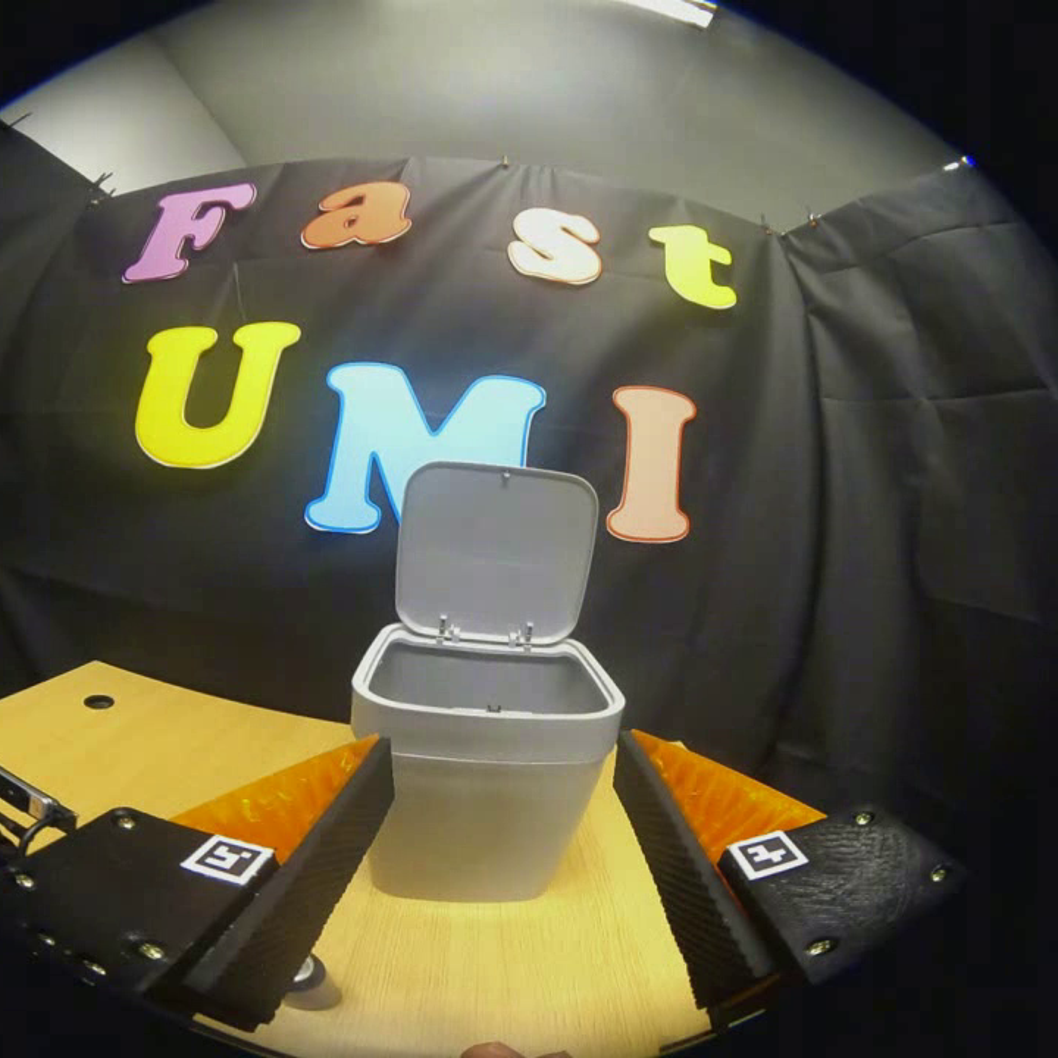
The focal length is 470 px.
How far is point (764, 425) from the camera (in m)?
0.820
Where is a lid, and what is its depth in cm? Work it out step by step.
Pixel: (497, 534)
Edges: (398, 546), (590, 561)
Span in the image = √((590 − 398)² + (561 − 546)²) = 193 px
Real span ≈ 20.0 cm
Distance from the camera = focal length × real span ÷ span in the image = 470 × 20.0 ÷ 193 = 48.7 cm
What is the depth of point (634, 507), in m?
0.790
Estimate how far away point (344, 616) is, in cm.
72.3
